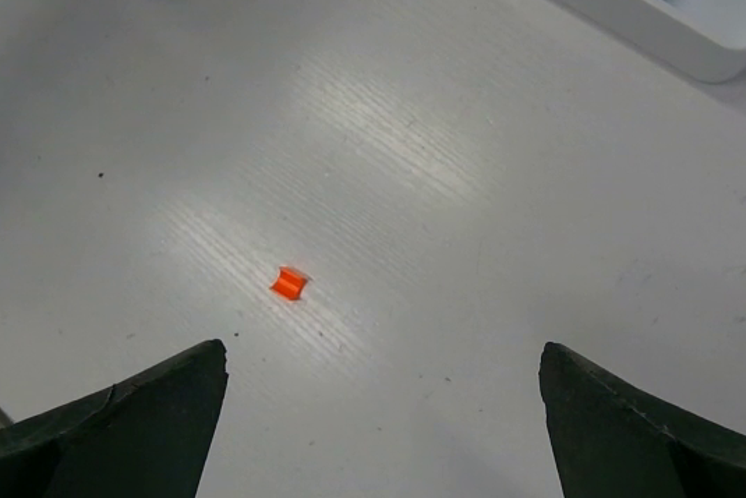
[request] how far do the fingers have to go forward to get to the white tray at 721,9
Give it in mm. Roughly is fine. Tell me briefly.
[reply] The white tray at 721,9: 216 mm.
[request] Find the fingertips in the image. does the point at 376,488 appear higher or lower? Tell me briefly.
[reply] In the image, the point at 376,488 appears lower than the fingertips.
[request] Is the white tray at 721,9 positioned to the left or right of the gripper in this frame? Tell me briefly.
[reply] Looks like right.
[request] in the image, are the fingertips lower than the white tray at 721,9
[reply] Yes.
